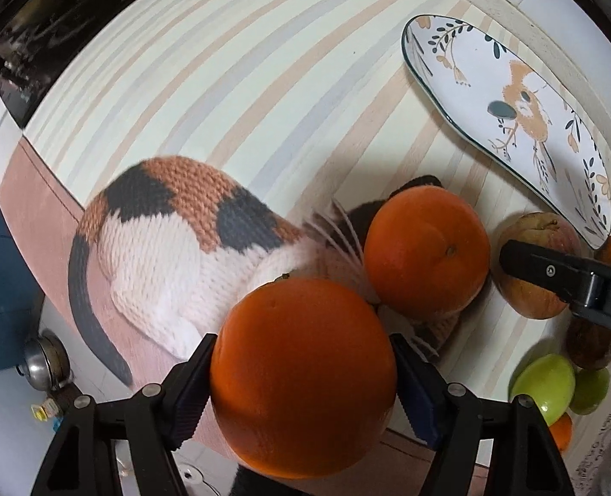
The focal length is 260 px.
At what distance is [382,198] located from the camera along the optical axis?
0.15m

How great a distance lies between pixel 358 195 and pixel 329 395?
10.9 centimetres

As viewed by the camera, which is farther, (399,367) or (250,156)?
(250,156)

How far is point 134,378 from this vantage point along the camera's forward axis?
0.436 ft

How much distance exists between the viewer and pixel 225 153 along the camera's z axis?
149 millimetres

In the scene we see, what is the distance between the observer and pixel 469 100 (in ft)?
0.49

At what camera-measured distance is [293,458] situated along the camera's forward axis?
6.9cm

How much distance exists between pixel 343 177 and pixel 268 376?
11.4 centimetres

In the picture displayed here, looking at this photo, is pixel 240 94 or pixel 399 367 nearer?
pixel 399 367

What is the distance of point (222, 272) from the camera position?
141mm

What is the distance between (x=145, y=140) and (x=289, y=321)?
16.1 centimetres

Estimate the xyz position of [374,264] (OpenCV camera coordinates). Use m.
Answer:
(0.030, 0.007, 0.111)

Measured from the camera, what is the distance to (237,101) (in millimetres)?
153

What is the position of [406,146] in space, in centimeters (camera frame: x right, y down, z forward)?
(6.4, -6.6, 15.1)

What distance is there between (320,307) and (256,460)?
64 mm

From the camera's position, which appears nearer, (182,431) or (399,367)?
(182,431)

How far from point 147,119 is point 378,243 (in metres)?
0.18

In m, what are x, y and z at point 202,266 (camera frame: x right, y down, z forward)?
(-0.058, 0.010, 0.142)

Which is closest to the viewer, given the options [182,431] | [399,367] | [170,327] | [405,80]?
[182,431]

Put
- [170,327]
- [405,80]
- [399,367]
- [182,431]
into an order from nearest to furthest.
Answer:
[182,431] < [399,367] < [170,327] < [405,80]

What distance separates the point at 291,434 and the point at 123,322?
0.13 meters

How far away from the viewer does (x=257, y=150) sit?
0.15 metres

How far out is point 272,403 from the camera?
0.07 meters
